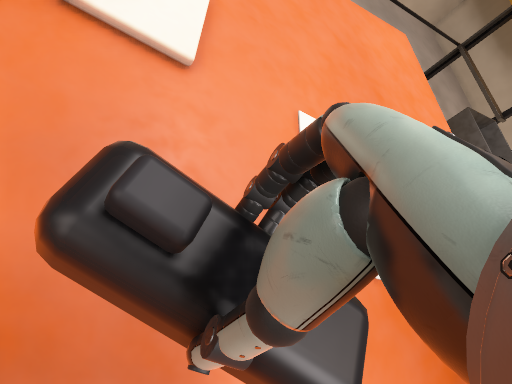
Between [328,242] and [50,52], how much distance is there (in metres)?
0.336

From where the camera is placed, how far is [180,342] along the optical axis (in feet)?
0.537

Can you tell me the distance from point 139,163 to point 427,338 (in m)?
0.121

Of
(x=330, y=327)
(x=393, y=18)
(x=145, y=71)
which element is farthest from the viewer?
(x=393, y=18)

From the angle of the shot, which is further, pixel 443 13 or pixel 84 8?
pixel 443 13

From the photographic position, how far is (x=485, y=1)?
3.994 m

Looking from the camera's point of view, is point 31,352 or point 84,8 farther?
point 84,8

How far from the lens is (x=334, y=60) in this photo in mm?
625

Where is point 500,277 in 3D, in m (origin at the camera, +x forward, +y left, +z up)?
(0.049, -0.034, -0.012)

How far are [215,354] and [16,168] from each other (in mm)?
222

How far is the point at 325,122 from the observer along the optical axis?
0.421 feet

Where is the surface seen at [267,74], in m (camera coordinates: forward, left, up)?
(0.490, -0.016, 0.166)

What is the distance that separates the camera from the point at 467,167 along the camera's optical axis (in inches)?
2.82

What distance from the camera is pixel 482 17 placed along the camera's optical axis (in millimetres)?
4001

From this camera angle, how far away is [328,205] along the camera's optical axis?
0.090 meters

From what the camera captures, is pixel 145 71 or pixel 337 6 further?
pixel 337 6

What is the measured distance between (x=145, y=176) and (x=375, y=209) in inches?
3.87

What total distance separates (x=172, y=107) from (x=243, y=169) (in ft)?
0.327

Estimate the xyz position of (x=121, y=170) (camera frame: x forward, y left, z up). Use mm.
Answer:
(157, 61, 10)

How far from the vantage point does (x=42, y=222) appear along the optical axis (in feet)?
0.460

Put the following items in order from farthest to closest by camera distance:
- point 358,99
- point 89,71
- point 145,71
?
point 358,99
point 145,71
point 89,71

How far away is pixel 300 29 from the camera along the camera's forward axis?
1.984 feet
